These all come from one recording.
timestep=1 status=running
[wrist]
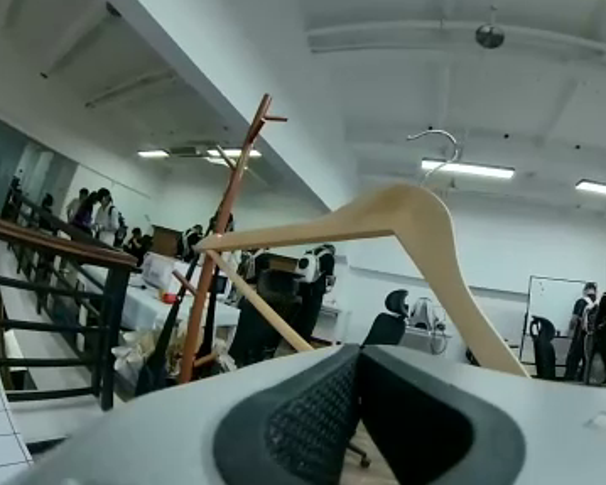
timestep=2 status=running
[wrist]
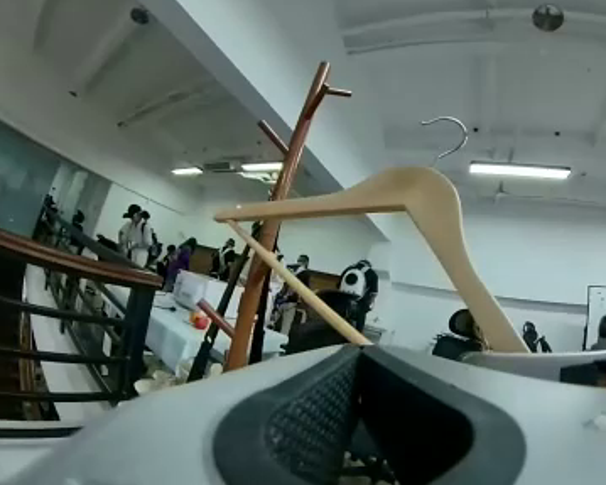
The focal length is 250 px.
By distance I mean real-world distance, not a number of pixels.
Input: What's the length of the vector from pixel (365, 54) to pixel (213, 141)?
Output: My estimate is 3.55 meters.
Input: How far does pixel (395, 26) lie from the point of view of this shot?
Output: Approximately 1.70 meters.
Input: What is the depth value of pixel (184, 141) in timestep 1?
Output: 5.00 meters, roughly.
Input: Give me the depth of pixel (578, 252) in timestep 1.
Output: Roughly 2.65 meters from the viewpoint.
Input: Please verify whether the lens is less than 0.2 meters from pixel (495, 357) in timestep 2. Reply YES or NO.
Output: YES
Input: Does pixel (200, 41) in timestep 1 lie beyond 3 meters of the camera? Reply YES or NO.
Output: NO
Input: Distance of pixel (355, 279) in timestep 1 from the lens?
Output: 4.20 meters.
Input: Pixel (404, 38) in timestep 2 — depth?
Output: Roughly 1.81 meters.
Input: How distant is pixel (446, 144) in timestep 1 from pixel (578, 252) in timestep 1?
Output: Somewhere around 2.88 meters.
